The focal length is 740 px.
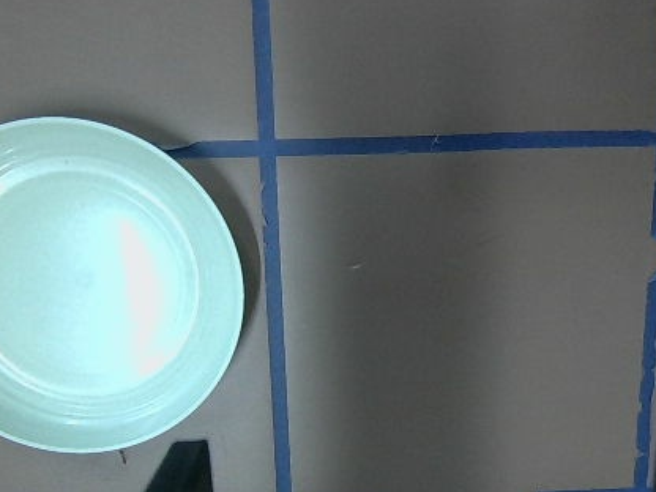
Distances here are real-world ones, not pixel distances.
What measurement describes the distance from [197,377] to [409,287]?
139 millimetres

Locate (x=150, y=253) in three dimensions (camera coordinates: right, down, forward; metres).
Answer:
(-0.105, 0.005, 0.447)

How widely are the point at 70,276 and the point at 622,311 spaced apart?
13.39 inches

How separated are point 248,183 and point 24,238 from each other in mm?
135

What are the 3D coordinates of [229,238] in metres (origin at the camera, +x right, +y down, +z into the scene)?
(-0.056, -0.004, 0.424)

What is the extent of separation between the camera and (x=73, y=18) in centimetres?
42.8

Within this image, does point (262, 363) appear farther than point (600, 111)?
Yes

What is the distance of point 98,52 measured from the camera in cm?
43.1

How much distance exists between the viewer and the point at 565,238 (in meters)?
0.446

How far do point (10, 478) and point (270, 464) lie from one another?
167 millimetres

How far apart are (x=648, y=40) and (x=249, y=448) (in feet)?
1.147

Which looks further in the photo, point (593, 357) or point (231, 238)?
point (593, 357)

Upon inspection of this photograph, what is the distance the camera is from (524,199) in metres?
0.442

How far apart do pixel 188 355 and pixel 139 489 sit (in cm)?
10.4

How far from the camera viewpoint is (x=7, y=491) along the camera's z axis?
0.484 meters

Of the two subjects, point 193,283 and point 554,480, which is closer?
point 193,283

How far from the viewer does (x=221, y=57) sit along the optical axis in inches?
16.94

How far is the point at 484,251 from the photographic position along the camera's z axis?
449 millimetres

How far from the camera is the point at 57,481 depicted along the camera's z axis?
48.2 centimetres

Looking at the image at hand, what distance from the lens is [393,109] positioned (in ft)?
1.425

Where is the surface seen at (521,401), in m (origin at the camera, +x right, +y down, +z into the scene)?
(0.125, 0.101, 0.467)
